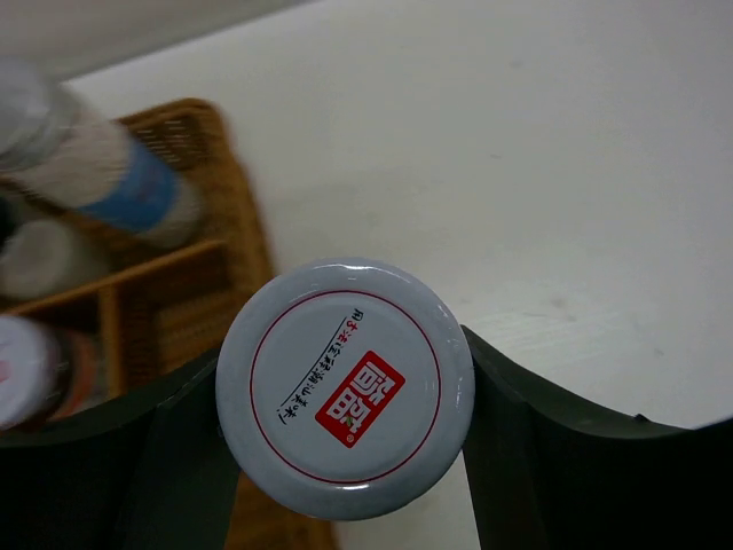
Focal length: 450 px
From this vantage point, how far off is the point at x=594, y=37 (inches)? 14.6
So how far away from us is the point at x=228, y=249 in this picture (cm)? 28.5
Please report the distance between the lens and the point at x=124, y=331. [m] 0.298
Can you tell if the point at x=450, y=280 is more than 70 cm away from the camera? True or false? false
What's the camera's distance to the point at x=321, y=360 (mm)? 98
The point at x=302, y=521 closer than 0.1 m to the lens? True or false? false
